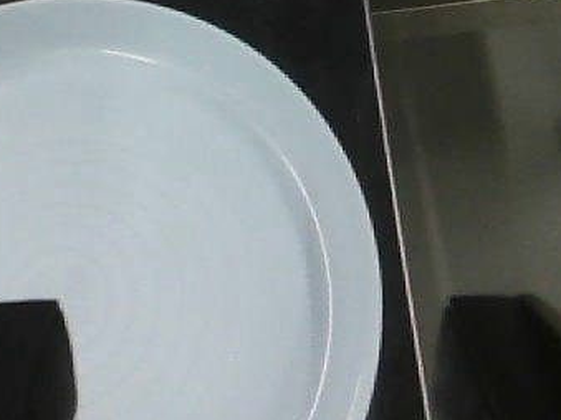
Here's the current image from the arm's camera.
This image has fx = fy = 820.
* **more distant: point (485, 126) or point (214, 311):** point (485, 126)
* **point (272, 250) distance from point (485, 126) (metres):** 0.87
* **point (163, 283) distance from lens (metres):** 0.24
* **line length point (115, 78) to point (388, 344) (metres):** 0.12
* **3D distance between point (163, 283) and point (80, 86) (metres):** 0.07
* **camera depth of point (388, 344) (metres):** 0.24
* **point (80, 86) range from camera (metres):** 0.26
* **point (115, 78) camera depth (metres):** 0.26
